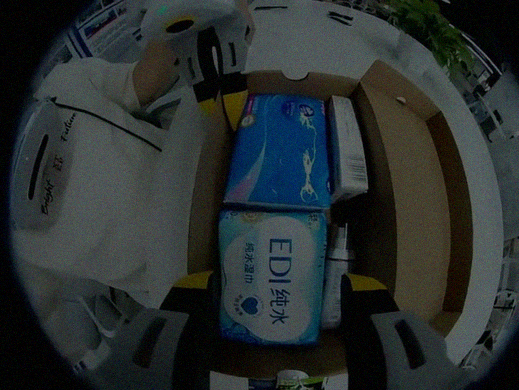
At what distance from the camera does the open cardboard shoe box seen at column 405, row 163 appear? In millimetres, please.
Approx. 127 millimeters

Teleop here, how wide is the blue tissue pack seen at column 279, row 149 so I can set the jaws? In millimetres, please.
Approx. 97 millimeters

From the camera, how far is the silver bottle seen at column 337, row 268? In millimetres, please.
Approx. 157 millimeters

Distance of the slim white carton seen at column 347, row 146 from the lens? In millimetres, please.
Approx. 152 millimeters

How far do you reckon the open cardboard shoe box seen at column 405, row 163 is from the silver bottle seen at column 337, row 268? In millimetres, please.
Approx. 128 millimeters

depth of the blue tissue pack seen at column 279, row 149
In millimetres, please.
Approx. 159 millimeters

